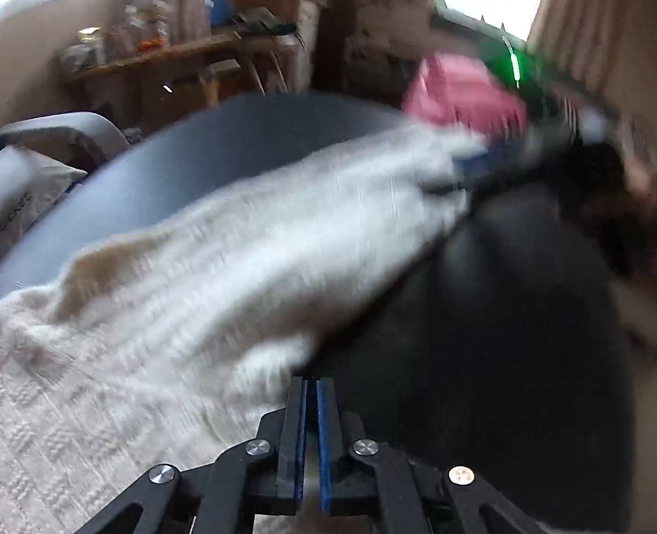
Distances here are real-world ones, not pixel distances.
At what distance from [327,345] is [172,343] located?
0.241 ft

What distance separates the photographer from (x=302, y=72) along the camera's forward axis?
1.75 metres

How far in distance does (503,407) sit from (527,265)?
0.13 m

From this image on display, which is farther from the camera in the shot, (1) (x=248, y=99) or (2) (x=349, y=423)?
(1) (x=248, y=99)

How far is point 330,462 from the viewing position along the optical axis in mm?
66

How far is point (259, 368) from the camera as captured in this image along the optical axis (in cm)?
12.2

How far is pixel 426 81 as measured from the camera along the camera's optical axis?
92.1cm

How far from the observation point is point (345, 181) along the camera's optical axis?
0.23m

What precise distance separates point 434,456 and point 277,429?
0.255 ft

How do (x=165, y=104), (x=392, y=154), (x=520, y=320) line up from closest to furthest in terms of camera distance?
(x=520, y=320)
(x=392, y=154)
(x=165, y=104)

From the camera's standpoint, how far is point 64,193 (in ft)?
1.49

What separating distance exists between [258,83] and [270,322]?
157.0 centimetres

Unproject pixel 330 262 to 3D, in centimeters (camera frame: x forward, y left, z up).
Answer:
(16.2, -0.1, 0.3)

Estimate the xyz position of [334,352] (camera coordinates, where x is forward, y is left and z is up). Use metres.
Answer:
(0.143, -0.003, -0.040)

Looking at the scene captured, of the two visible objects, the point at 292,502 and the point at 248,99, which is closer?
the point at 292,502

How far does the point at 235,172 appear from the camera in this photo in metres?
0.24

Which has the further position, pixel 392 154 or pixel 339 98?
pixel 339 98

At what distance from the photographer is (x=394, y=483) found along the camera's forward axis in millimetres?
56

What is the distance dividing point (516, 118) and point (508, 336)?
0.70m

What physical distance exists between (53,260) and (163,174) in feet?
0.40

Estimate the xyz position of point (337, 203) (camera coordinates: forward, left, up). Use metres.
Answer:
(0.212, -0.007, 0.044)

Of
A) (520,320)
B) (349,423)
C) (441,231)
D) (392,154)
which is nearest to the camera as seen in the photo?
(349,423)

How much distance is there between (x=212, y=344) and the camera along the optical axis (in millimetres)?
125
